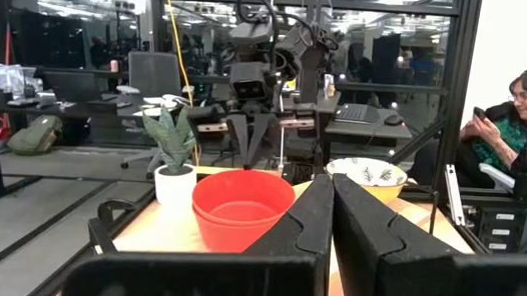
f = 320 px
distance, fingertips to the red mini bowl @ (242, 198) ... 35.4 centimetres.
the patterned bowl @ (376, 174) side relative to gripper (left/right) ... Right.
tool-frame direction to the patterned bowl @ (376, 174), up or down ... Down.
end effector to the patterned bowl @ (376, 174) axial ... 38.1 centimetres.
